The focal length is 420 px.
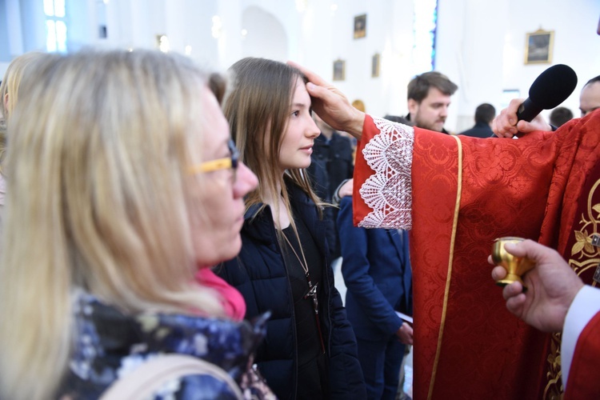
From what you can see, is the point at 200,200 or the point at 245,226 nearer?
the point at 200,200

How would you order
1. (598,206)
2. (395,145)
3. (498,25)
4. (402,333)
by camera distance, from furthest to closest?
(498,25) → (402,333) → (395,145) → (598,206)

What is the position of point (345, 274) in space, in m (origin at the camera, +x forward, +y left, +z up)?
(2.18, -0.23, -0.39)

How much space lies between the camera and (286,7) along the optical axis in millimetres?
16453

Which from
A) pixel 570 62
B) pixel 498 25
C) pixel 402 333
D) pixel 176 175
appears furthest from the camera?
pixel 570 62

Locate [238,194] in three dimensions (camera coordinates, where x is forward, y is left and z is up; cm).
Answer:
(81, 12, 1)

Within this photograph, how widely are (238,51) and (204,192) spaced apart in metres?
12.8

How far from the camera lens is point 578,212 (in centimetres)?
124

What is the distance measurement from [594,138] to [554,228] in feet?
0.97

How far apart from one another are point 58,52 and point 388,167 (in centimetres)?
107

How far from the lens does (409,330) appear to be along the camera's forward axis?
2.16 meters

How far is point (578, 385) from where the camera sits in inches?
36.2

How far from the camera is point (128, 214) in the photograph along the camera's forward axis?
616mm

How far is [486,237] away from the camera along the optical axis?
1.38 meters

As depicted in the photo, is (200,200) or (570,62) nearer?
(200,200)

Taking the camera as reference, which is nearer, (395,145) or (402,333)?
(395,145)

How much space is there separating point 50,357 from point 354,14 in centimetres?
1600

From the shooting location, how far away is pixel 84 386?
556mm

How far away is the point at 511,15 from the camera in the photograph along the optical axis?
45.1ft

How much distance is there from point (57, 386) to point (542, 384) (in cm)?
133

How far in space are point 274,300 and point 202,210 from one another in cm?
63

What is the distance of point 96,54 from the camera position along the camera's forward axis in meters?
0.69

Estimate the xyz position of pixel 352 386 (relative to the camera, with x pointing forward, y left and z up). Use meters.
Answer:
(1.50, -0.19, -0.67)
